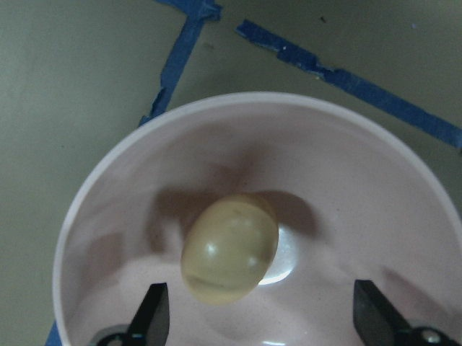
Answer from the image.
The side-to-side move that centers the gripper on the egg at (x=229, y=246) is 1.4 cm to the left.
